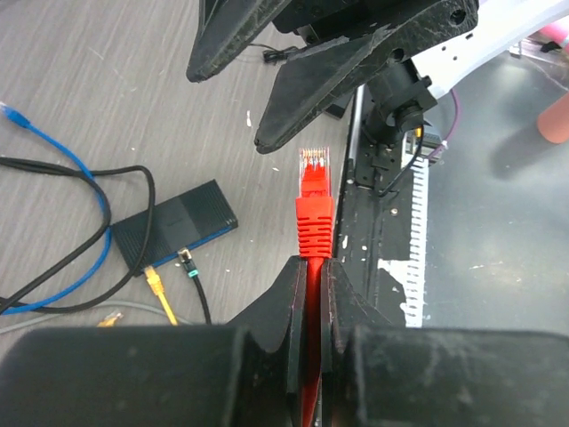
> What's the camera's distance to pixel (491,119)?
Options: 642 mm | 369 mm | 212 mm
642 mm
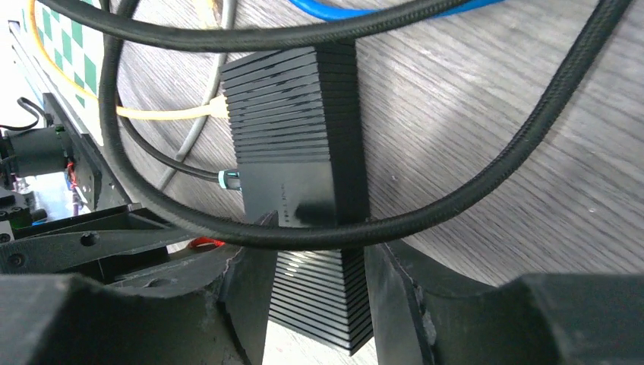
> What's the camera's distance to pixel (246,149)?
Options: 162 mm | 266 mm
162 mm
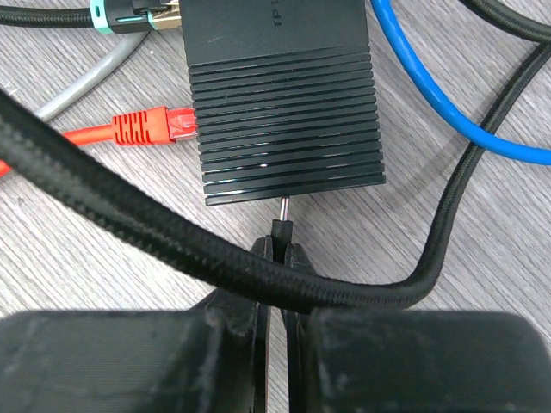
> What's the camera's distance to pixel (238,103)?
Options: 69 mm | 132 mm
132 mm
